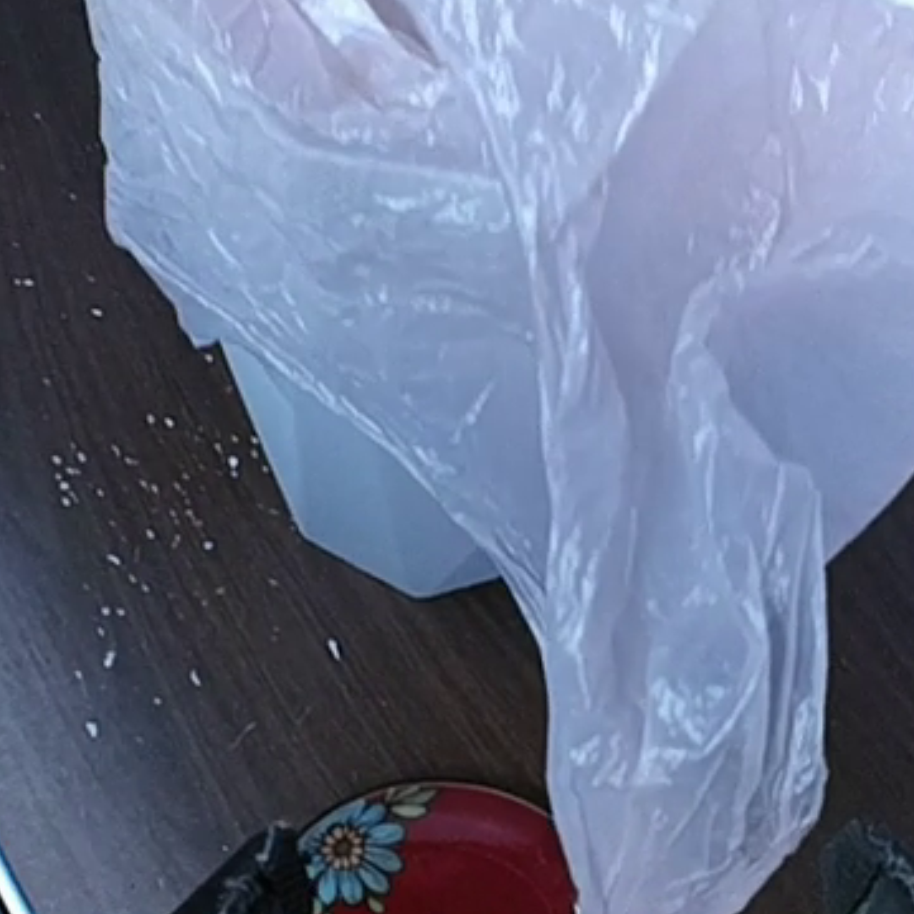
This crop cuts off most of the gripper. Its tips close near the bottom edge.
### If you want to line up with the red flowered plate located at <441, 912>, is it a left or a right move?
left

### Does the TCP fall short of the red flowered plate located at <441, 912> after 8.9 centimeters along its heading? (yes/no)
yes

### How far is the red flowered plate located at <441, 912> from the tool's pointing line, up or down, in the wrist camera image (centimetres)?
22.7 centimeters down

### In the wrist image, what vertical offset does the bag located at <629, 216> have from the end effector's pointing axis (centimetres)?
6.9 centimeters up

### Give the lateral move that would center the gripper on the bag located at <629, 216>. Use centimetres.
0.7 centimeters right

